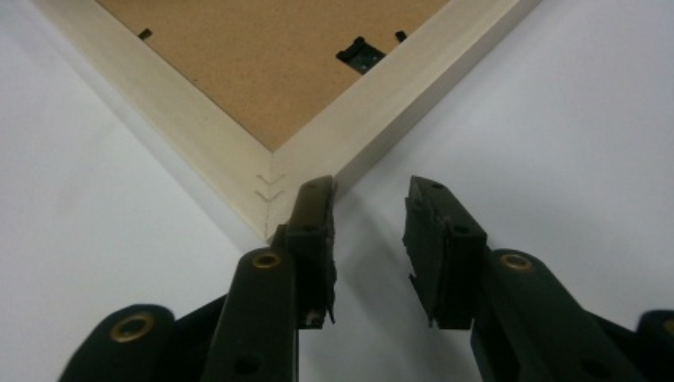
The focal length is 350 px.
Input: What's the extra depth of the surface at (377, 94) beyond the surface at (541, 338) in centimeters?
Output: 6.5 cm farther.
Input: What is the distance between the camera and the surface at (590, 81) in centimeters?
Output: I'd say 14.7 cm.
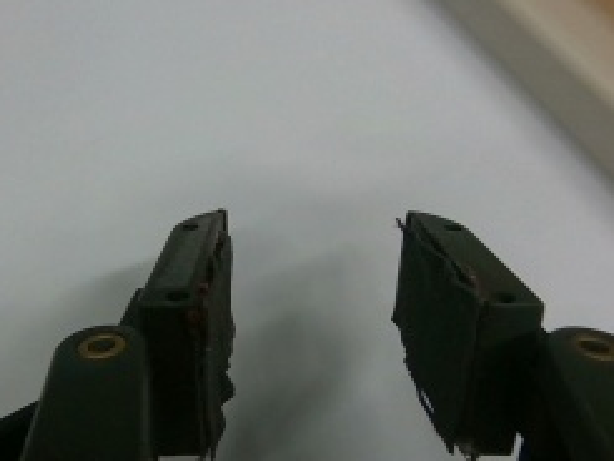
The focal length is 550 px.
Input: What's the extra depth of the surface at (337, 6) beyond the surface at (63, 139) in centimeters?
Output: 3.9 cm farther.
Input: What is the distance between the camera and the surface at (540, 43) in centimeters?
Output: I'd say 17.2 cm.
